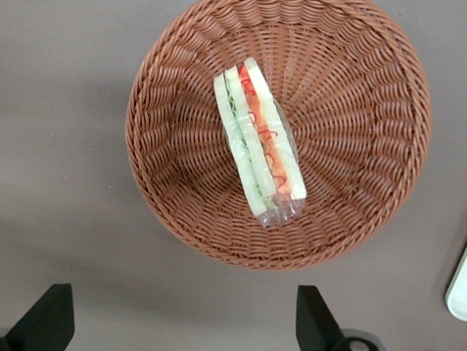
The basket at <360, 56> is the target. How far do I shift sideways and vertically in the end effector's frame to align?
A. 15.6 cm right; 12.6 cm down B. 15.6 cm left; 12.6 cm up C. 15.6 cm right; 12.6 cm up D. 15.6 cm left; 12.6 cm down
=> C. 15.6 cm right; 12.6 cm up
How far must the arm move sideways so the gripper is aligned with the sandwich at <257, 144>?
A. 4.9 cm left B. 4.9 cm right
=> B. 4.9 cm right
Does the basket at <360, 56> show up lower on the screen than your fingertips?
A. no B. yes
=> A. no
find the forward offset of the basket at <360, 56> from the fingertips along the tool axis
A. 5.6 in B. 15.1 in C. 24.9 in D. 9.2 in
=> D. 9.2 in
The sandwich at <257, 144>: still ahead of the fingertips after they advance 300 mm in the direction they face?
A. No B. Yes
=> A. No
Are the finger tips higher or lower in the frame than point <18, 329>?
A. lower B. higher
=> B. higher
